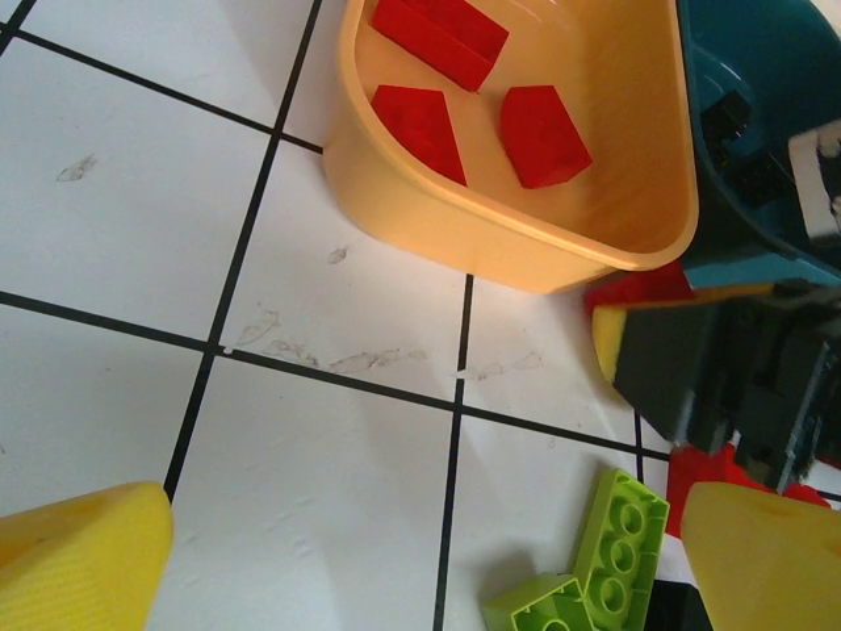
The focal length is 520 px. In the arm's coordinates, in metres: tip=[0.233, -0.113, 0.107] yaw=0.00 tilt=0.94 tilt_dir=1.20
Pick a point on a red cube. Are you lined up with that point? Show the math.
Red cube: pixel (547, 151)
Where the gripper would land if it went straight down: (295, 518)
Offset right in the image: about 0.104 m
Offset up in the image: about 0.172 m
Image right, in the arm's axes = (cos(yaw), sin(yaw)) = (cos(0.00), sin(0.00)) = (1.000, 0.000)
Image up, in the arm's axes = (-sin(yaw), cos(yaw)) = (0.000, 1.000)
Move = offset right * image right + offset up * image up = 0.104 * (1.000, 0.000) + 0.172 * (0.000, 1.000) = (0.104, 0.172) m
Goal = tip + move = (0.233, -0.113) + (0.104, 0.172) = (0.337, 0.059) m
Length of the move = sqrt(0.104^2 + 0.172^2) = 0.201 m
Lined up (within 0.02 m)? 0.201 >= 0.02, so no
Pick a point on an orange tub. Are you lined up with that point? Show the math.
Orange tub: pixel (611, 58)
Where the gripper would land if it went straight down: (295, 518)
Offset right in the image: about 0.154 m
Offset up in the image: about 0.253 m
Image right, in the arm's axes = (cos(yaw), sin(yaw)) = (cos(0.00), sin(0.00)) = (1.000, 0.000)
Image up, in the arm's axes = (-sin(yaw), cos(yaw)) = (0.000, 1.000)
Move = offset right * image right + offset up * image up = 0.154 * (1.000, 0.000) + 0.253 * (0.000, 1.000) = (0.154, 0.253) m
Goal = tip + move = (0.233, -0.113) + (0.154, 0.253) = (0.387, 0.140) m
Length of the move = sqrt(0.154^2 + 0.253^2) = 0.296 m
Lined up (within 0.02 m)? 0.296 >= 0.02, so no
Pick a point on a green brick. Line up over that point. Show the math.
Green brick: pixel (614, 571)
Where the gripper would land if it went straight down: (295, 518)
Offset right in the image: about 0.128 m
Offset up in the image: about -0.019 m
Image right, in the arm's axes = (cos(yaw), sin(yaw)) = (cos(0.00), sin(0.00)) = (1.000, 0.000)
Image up, in the arm's axes = (-sin(yaw), cos(yaw)) = (0.000, 1.000)
Move = offset right * image right + offset up * image up = 0.128 * (1.000, 0.000) + (-0.019) * (0.000, 1.000) = (0.128, -0.019) m
Goal = tip + move = (0.233, -0.113) + (0.128, -0.019) = (0.361, -0.132) m
Length of the move = sqrt(0.128^2 + (-0.019)^2) = 0.129 m
Lined up already (within 0.02 m)? 0.129 >= 0.02, so no
